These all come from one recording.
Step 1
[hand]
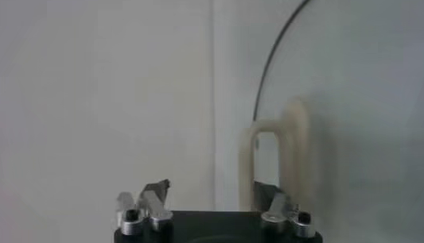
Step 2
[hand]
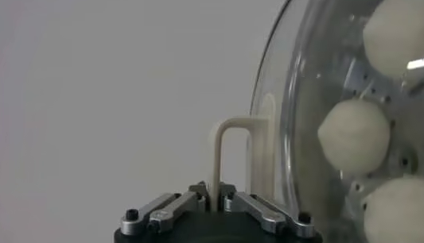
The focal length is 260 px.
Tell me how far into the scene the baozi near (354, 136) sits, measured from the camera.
I'd estimate 24.9 cm.
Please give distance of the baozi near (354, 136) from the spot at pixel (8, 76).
About 60.8 cm apart.
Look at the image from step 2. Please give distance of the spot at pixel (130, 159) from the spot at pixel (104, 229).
Approximately 15.1 cm.
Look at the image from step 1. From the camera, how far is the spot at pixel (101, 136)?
I'd estimate 53.3 cm.
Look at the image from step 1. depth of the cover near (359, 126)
Roughly 18.0 cm.
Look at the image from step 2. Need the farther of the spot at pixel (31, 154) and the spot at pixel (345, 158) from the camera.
Probably the spot at pixel (31, 154).
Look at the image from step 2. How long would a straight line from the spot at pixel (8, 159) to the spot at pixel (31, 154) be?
4.5 cm
